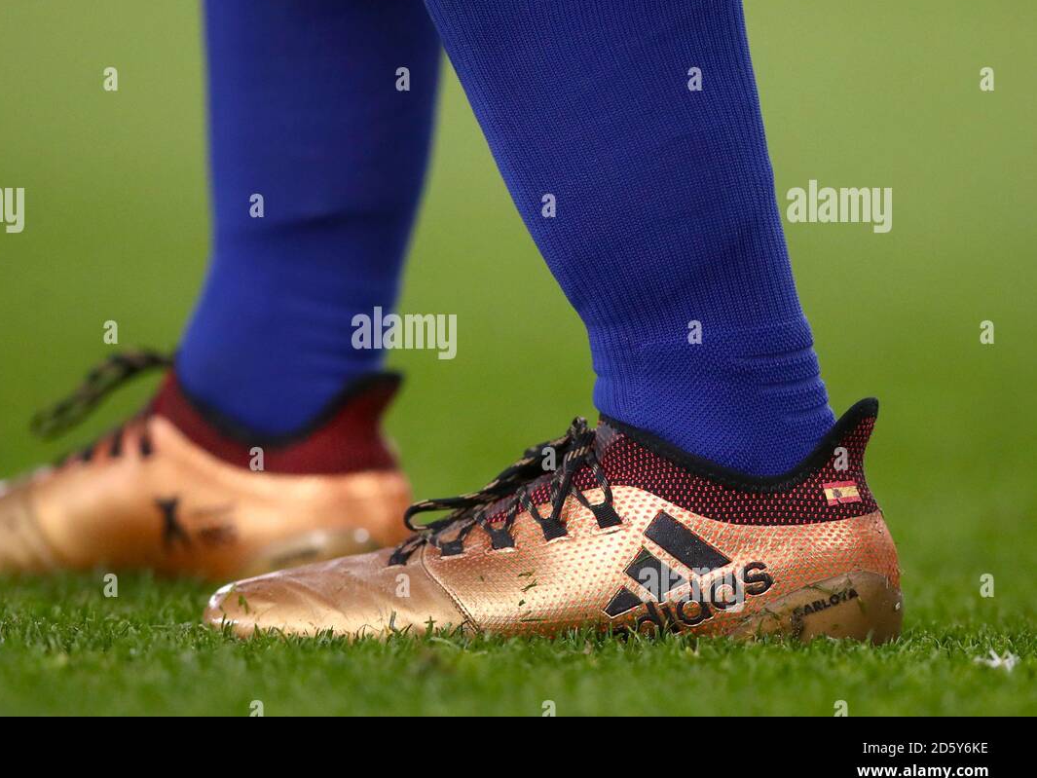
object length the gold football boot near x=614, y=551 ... 10.7 inches
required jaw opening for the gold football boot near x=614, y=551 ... 3.3 inches
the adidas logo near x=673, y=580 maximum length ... 2.6 inches
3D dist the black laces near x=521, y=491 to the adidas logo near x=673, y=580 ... 3.1 inches
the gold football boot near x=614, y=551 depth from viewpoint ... 35.5 inches
